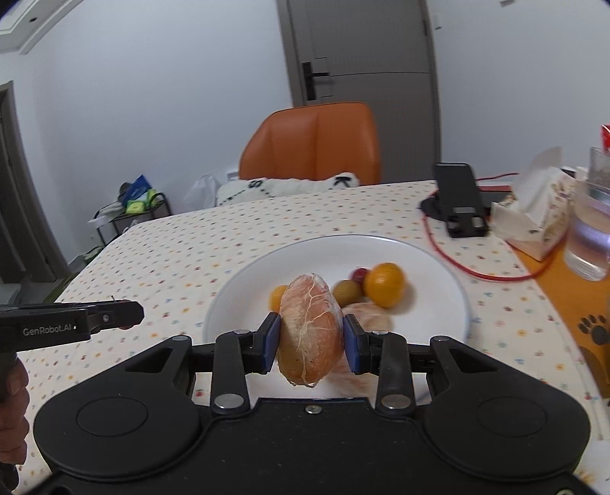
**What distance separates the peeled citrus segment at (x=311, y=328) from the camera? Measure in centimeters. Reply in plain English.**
The depth is 12.3 cm.

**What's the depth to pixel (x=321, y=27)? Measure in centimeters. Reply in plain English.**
126.4 cm, roughly.

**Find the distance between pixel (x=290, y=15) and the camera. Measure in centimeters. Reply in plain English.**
122.2 cm.

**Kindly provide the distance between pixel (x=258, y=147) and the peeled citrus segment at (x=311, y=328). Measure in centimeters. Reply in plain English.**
Straight line: 84.5 cm.

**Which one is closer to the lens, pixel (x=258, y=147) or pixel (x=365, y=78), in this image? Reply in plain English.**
pixel (x=258, y=147)

